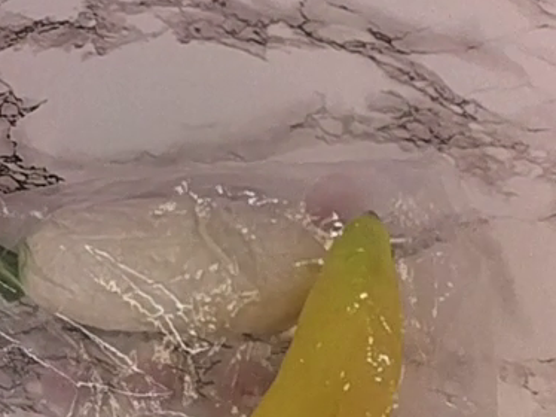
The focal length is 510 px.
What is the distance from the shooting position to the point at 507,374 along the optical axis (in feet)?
0.670

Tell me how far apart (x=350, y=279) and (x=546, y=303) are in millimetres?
115

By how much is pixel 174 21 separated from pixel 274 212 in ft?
0.432

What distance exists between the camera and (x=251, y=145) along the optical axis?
9.37 inches

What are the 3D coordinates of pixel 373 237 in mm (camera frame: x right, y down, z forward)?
(33, 10, 175)

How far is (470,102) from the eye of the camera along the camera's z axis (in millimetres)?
241

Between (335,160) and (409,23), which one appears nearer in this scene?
(335,160)

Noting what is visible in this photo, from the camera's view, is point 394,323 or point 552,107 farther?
point 552,107

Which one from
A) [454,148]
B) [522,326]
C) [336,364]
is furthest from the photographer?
[454,148]

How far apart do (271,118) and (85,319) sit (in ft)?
0.410

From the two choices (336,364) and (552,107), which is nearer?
(336,364)

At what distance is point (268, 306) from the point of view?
0.177 m

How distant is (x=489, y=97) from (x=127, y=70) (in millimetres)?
186

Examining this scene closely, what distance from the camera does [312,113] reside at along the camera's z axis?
9.51 inches

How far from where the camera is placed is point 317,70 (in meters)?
0.248

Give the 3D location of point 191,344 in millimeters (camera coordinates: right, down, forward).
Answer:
(-37, 58, 213)

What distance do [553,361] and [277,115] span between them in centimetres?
17.4

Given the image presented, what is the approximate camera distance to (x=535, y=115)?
239mm

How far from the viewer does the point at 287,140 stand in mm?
238

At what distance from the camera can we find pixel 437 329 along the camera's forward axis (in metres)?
0.211

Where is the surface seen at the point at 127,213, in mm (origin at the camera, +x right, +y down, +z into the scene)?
(-55, 2, 182)

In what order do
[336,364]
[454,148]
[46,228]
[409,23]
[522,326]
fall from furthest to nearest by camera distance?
[409,23], [454,148], [522,326], [46,228], [336,364]

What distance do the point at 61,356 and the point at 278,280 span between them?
11.2 centimetres
